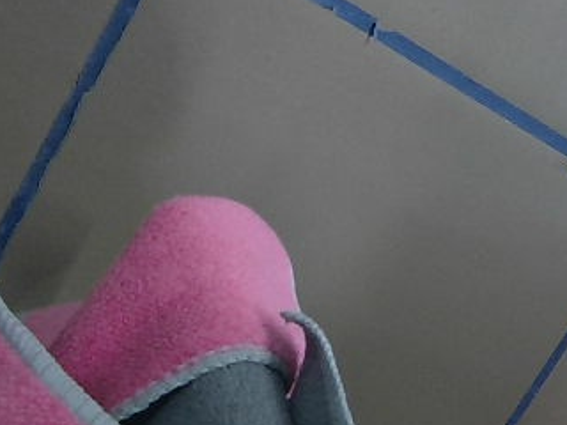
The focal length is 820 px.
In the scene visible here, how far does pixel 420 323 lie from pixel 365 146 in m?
0.137

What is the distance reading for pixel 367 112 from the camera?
1.554ft

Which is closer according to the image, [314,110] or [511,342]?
[314,110]

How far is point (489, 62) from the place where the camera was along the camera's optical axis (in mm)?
489

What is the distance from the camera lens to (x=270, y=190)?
47.1 centimetres

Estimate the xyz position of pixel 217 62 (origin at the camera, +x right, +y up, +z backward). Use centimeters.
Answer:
(-3.5, 7.9, -43.1)

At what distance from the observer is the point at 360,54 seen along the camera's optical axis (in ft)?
1.501

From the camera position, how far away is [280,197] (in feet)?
1.557

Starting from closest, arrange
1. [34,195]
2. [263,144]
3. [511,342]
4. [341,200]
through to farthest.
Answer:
[34,195] → [263,144] → [341,200] → [511,342]

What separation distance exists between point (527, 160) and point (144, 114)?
0.818 ft

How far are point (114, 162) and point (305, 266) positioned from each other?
0.136 metres

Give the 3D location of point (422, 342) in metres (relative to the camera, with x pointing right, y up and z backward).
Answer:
(0.093, -0.087, -0.555)

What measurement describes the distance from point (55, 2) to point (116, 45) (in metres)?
0.035

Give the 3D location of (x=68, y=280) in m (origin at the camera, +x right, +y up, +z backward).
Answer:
(-0.117, -0.037, -0.448)

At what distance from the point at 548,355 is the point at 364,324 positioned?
160mm

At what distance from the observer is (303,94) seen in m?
0.455

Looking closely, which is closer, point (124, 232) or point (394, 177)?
point (124, 232)

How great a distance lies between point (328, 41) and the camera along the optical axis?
448mm

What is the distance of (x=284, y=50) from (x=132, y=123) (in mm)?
90

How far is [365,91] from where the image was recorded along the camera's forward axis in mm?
468

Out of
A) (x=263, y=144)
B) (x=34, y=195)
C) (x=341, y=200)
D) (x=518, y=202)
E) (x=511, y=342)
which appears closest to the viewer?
(x=34, y=195)

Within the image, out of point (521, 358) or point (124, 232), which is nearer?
point (124, 232)

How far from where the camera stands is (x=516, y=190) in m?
0.534
